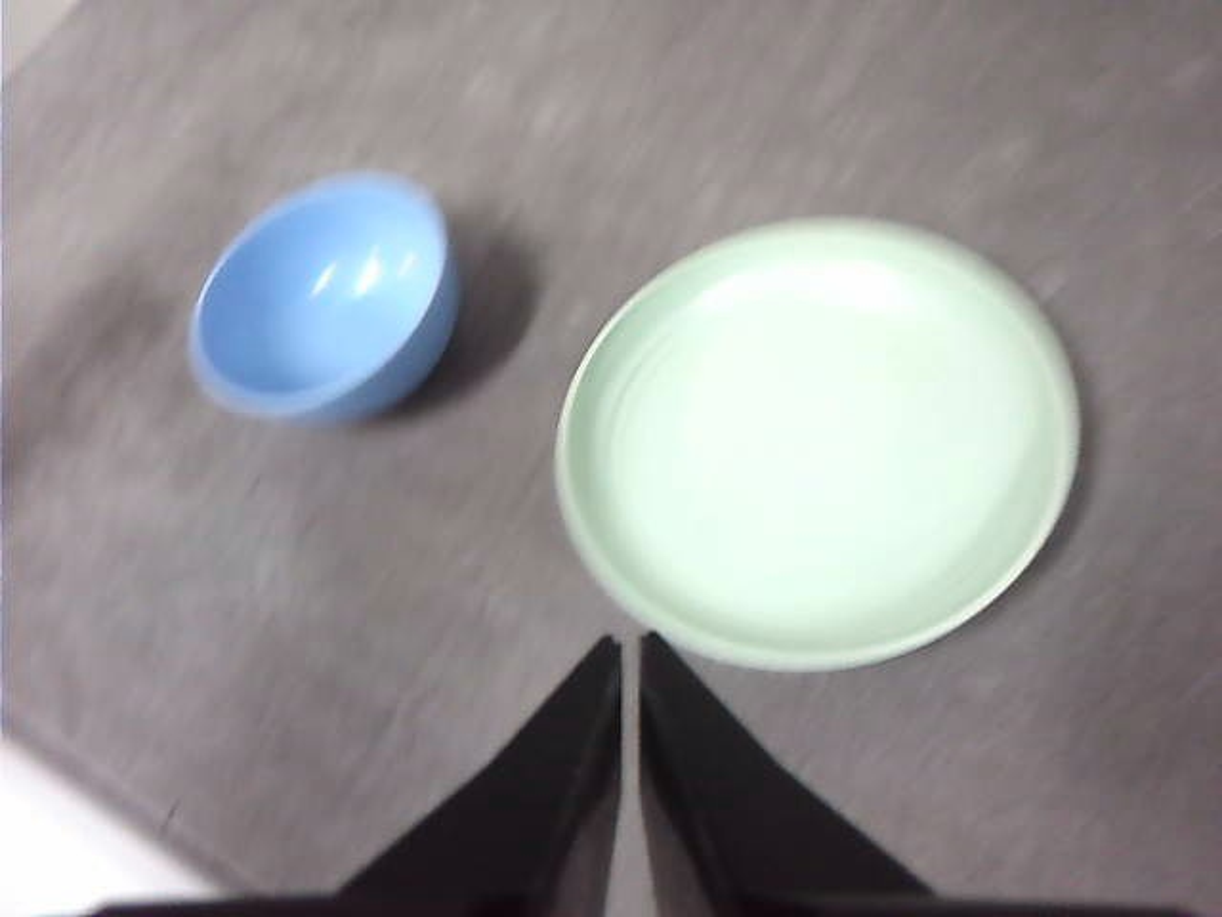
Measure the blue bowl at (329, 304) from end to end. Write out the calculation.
Real size: about 13.1 cm
Endpoints: (199, 298), (457, 298)
Size in pixels = 457 - 199 = 258 px
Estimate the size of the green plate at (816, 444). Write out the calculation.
Real size: about 20.0 cm
Endpoints: (558, 444), (1077, 444)
Size in pixels = 1077 - 558 = 519 px
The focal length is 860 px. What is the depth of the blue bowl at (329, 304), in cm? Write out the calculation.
Depth = focal length * real size / size in pixels = 860 * 13.1 / 258 = 43.7 cm
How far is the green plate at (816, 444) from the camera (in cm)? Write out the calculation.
Depth = focal length * real size / size in pixels = 860 * 20.0 / 519 = 33.1 cm
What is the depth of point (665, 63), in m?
0.497
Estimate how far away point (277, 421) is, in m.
0.450
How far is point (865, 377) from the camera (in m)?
0.368
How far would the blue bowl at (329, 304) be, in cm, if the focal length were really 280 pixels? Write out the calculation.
Depth = focal length * real size / size in pixels = 280 * 13.1 / 258 = 14.2 cm
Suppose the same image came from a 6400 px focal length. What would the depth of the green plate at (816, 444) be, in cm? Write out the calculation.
Depth = focal length * real size / size in pixels = 6400 * 20.0 / 519 = 246.6 cm
